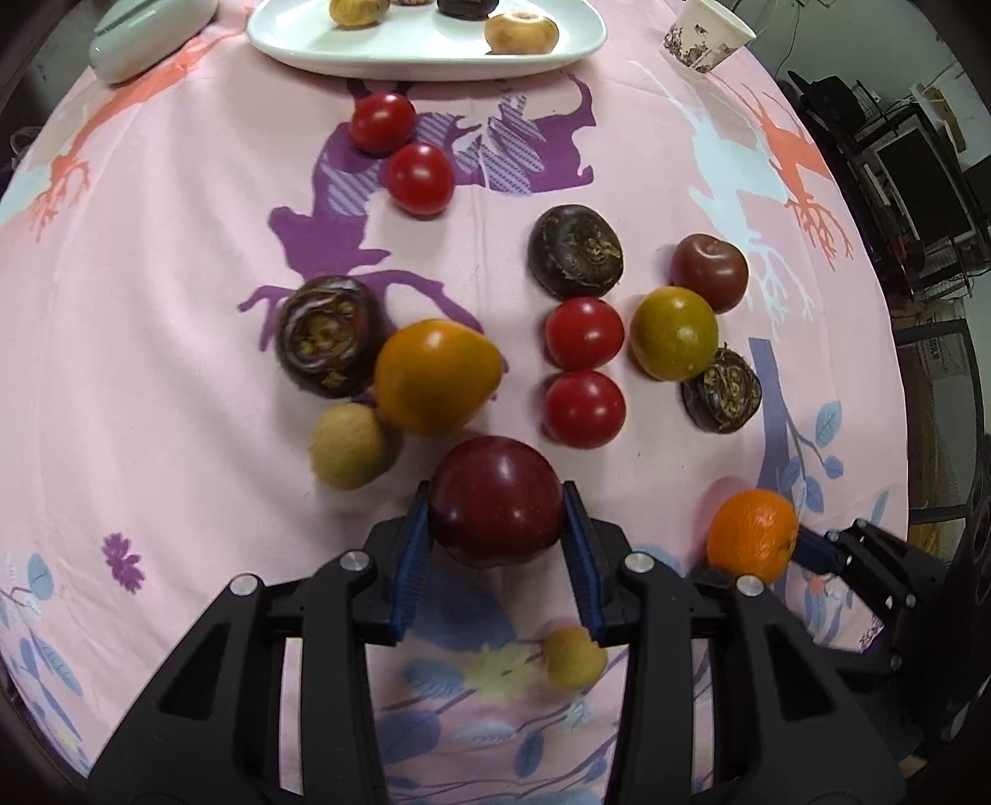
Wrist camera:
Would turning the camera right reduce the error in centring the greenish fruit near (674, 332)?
yes

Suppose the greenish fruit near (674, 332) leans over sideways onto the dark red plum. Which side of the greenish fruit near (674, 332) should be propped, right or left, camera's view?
left

